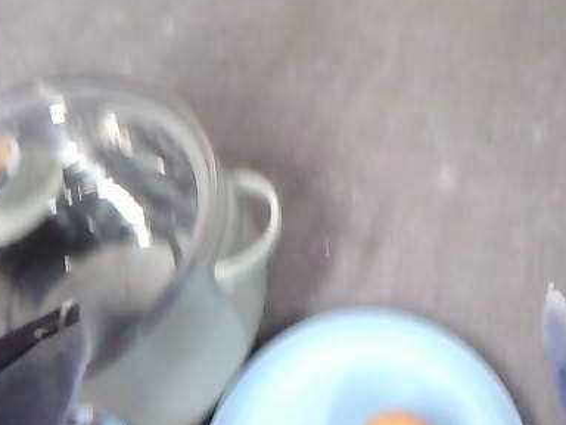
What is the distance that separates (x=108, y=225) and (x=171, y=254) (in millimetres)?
57

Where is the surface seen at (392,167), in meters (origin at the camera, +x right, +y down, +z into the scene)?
(0.093, -0.038, 0.556)

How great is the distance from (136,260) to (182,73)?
0.765 feet

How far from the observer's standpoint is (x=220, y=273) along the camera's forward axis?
0.391 meters

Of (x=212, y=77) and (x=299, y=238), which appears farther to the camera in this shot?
(x=212, y=77)

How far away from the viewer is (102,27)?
75.8 centimetres

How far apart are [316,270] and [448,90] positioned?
213 mm

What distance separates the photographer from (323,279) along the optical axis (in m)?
0.510

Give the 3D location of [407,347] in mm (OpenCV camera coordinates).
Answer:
(83, 90, 443)

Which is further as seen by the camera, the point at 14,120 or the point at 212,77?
the point at 212,77

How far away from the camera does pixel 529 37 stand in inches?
23.88

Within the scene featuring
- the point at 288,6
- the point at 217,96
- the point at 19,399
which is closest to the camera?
the point at 19,399

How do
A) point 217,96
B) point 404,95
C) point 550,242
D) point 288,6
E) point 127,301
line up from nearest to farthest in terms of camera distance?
point 550,242 < point 127,301 < point 404,95 < point 217,96 < point 288,6

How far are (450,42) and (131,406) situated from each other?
0.438m

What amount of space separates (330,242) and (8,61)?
18.03 inches

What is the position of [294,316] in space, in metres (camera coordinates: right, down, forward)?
(0.008, 0.078, 0.498)

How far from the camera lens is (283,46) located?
676mm

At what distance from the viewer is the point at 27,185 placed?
38.1 cm

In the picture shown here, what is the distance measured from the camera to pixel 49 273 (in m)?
0.540

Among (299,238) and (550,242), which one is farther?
(299,238)

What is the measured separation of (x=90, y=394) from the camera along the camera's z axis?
14.32 inches

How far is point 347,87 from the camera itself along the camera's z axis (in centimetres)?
62.3

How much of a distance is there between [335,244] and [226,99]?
207 millimetres
